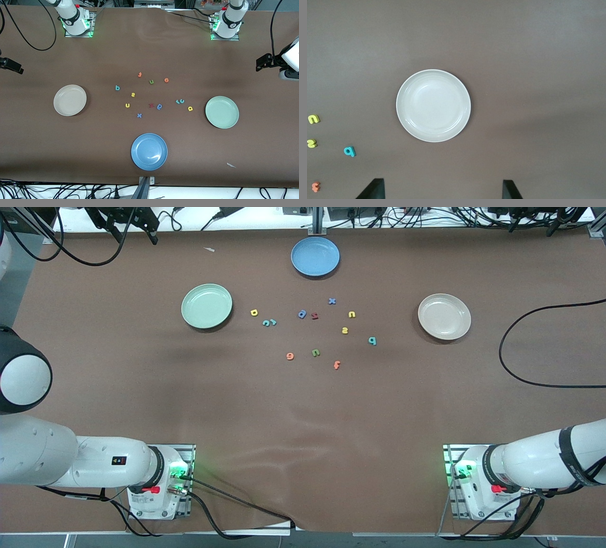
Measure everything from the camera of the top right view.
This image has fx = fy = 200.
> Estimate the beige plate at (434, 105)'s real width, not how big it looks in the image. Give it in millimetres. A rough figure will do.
approximately 201 millimetres
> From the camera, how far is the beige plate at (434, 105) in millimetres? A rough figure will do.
approximately 554 millimetres
